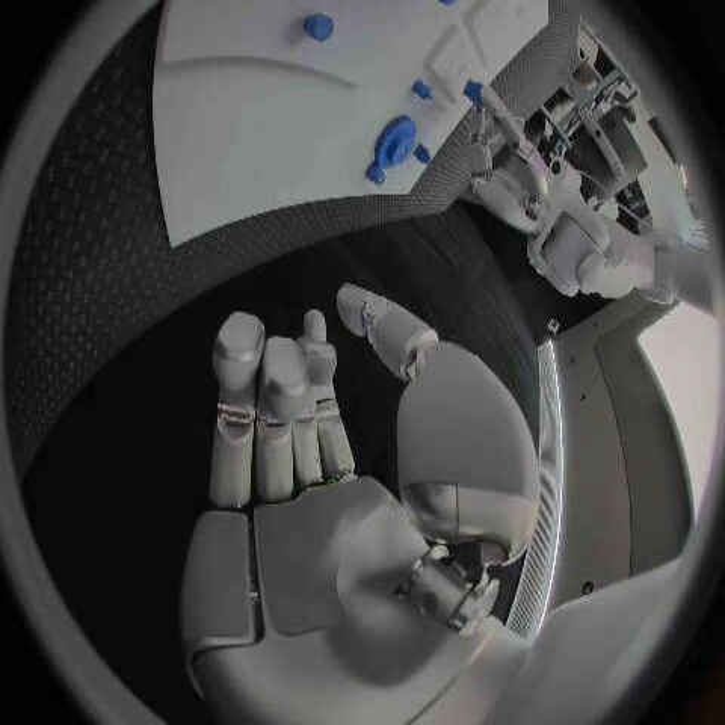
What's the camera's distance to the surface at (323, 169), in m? roughly 0.174 meters
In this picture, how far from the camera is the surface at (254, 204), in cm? roughly 15.0 centimeters
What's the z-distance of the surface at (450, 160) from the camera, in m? roughly 0.334 meters
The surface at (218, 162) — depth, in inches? roughly 3.7 inches
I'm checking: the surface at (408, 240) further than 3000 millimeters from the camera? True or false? false
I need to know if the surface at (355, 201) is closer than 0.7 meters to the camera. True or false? true
